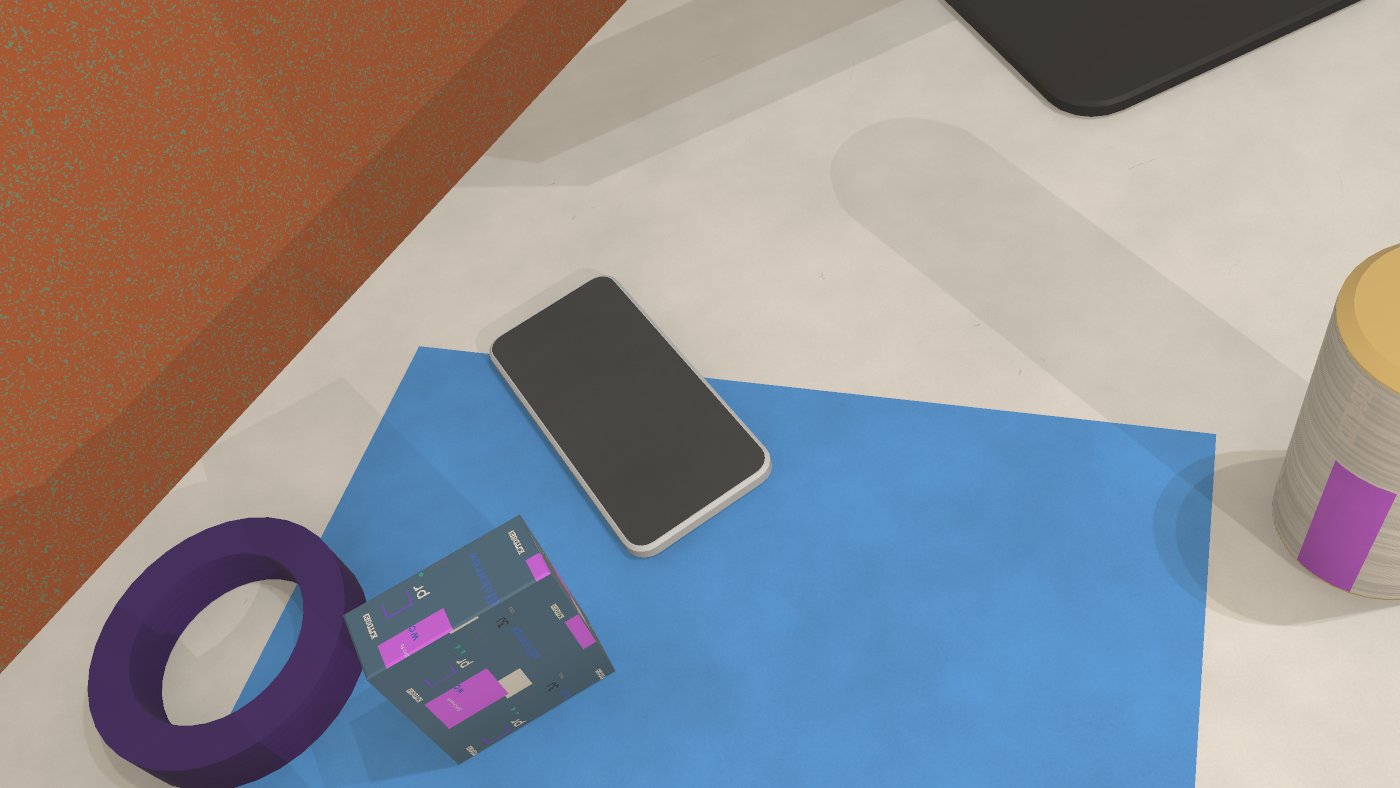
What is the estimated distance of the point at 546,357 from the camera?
22.02 inches

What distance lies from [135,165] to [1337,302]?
23.25 inches

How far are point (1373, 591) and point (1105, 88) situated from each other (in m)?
0.281

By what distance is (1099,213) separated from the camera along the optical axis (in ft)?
1.808

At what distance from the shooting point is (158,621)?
507 mm

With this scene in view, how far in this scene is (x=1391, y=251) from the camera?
35.9 centimetres

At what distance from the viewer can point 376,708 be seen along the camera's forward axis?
478 mm

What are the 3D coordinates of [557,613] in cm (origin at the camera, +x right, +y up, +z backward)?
(-5.0, -7.7, -41.8)

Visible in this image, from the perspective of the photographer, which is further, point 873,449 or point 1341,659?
point 873,449

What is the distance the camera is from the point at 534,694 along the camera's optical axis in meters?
0.447

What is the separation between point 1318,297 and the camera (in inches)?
19.64

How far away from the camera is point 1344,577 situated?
41.4cm

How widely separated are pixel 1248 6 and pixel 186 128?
0.573 m

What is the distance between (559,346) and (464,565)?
0.572 feet

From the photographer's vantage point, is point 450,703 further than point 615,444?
No

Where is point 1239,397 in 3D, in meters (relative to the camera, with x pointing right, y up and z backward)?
(0.218, -0.001, -0.479)

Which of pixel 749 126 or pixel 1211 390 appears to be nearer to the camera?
pixel 1211 390
